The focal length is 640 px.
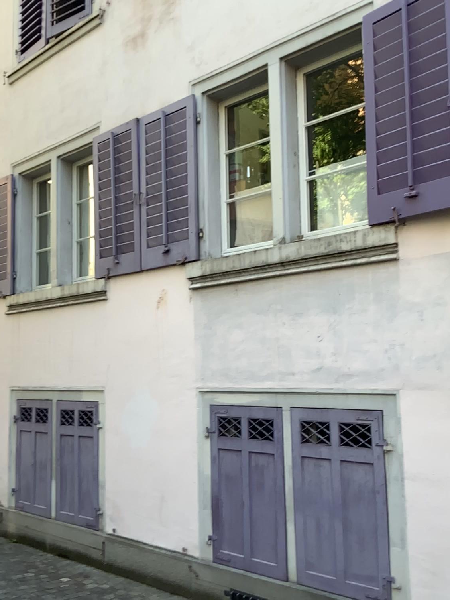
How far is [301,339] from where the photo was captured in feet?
14.1

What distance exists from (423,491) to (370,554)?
0.56 m

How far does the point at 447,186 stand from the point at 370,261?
0.67 m

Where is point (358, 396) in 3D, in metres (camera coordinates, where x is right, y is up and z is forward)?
(0.83, -0.60, 3.97)

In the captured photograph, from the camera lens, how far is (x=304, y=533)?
165 inches

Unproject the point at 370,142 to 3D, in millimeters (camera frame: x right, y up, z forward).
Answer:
(901, 981, 3956)

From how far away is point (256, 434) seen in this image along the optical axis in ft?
14.9

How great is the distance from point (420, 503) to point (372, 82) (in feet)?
8.37

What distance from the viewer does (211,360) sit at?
15.9 ft

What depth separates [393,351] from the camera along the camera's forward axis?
3827 millimetres

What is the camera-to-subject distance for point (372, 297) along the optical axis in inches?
156

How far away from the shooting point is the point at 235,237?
4.81m

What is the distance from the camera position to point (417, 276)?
3.75 meters

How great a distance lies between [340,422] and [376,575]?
923 millimetres

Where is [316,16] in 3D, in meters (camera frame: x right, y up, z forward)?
(0.62, 1.92, 4.31)

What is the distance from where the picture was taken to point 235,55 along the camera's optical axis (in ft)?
16.0

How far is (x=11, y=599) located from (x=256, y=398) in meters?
2.36

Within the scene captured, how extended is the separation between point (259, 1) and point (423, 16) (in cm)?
150
